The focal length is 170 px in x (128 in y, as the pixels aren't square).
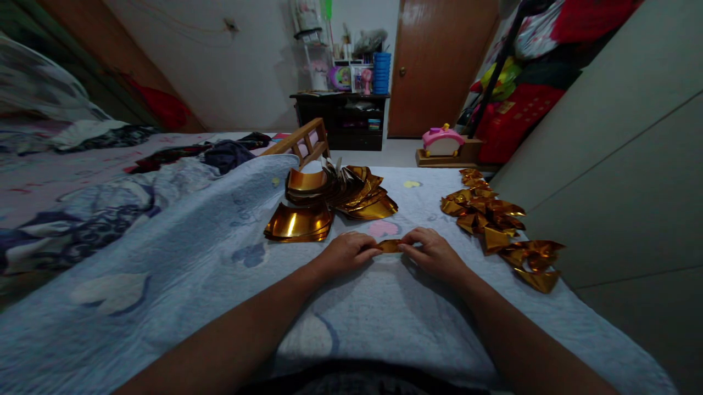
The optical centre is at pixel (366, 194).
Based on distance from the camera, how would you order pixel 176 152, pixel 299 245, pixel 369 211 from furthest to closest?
pixel 176 152 > pixel 369 211 > pixel 299 245

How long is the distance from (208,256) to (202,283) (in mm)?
75

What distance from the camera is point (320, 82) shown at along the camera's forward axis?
1687 millimetres

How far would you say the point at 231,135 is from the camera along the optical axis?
1111mm

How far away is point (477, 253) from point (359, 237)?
0.249 metres

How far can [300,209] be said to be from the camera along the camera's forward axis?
0.402 m

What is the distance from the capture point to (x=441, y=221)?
16.41 inches

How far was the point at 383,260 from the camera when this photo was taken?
336 mm

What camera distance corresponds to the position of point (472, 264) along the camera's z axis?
328mm

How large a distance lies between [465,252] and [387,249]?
0.532 feet

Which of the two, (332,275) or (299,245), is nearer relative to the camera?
(332,275)

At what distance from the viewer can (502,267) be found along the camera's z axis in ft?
1.063

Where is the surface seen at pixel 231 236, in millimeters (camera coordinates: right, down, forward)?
(-333, 136, 421)

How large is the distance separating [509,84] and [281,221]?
75.26 inches

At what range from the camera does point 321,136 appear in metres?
1.094

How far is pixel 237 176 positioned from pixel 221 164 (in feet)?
0.425

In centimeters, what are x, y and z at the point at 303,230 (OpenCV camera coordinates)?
(-13.0, 9.8, 35.7)

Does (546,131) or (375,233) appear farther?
(546,131)

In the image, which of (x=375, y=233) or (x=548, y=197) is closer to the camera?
(x=375, y=233)

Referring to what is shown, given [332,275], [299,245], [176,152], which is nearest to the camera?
[332,275]

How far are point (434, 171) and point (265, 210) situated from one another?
60.5 centimetres

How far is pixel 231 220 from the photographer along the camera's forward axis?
0.433 m

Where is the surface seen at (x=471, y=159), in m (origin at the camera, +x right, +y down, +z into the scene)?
(0.720, -0.319, 1.162)
